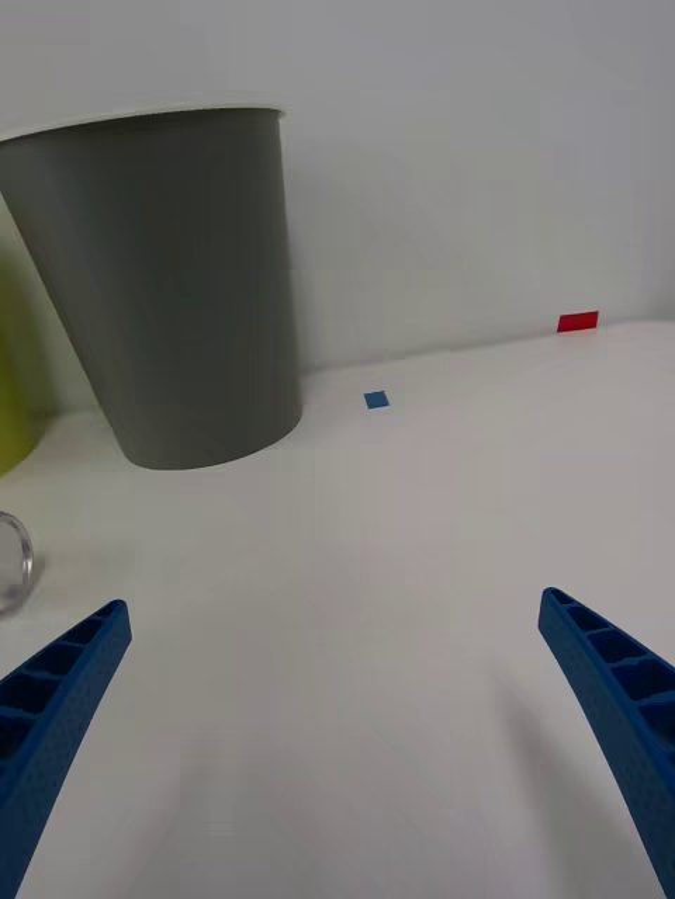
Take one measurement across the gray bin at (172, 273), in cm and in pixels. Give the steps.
True size ≈ 23.2 cm
Edges: (137, 117), (163, 467)
Size in pixels = √((163 - 137)² + (467 - 117)²) = 351 px
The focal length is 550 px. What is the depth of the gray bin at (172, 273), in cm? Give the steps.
Depth = focal length × true size / size in pixels = 550 × 23.2 / 351 = 36.4 cm
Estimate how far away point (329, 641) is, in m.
0.24
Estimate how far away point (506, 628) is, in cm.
23.7
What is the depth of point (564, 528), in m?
0.29
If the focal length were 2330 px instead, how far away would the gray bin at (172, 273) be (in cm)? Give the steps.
Depth = focal length × true size / size in pixels = 2330 × 23.2 / 351 = 154.0 cm
